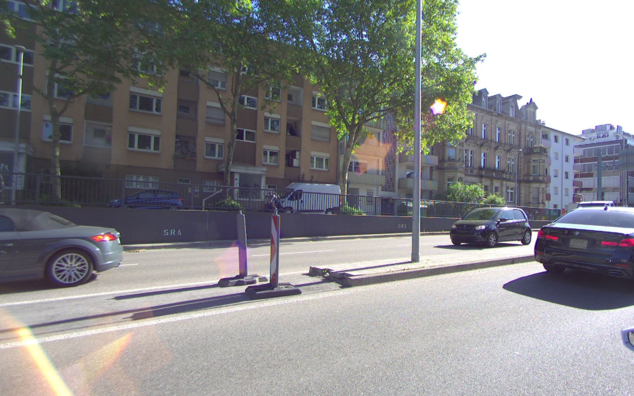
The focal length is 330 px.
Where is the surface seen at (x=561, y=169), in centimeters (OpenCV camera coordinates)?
(4140, -458, 5546)

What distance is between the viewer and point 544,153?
5345 cm

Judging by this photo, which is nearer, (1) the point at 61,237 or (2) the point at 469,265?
(1) the point at 61,237

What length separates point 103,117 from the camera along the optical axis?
74.9 ft

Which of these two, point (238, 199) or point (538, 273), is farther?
point (238, 199)

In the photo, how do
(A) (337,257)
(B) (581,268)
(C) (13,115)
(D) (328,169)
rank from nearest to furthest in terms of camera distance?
(B) (581,268) → (A) (337,257) → (C) (13,115) → (D) (328,169)

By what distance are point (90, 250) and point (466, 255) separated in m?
7.99

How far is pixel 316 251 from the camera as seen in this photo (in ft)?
34.6

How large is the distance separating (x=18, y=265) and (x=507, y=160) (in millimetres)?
54214

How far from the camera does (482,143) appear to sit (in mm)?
44491

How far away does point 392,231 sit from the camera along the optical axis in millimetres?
17848

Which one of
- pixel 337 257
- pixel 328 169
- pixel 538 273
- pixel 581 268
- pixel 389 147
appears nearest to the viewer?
pixel 581 268

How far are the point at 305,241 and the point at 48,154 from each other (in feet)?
62.7

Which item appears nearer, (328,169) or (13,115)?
(13,115)

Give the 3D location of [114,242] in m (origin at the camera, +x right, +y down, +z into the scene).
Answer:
(-3.75, 0.79, 6.12)

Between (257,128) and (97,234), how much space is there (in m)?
23.3

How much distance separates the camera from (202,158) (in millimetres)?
26068

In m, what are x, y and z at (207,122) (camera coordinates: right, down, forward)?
(-8.72, -5.82, 26.33)

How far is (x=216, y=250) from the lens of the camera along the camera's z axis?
35.3ft

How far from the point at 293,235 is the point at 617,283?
36.2 feet

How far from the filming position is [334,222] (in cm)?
1628

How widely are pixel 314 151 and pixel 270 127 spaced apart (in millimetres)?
4693

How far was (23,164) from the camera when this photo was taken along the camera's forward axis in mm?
19294
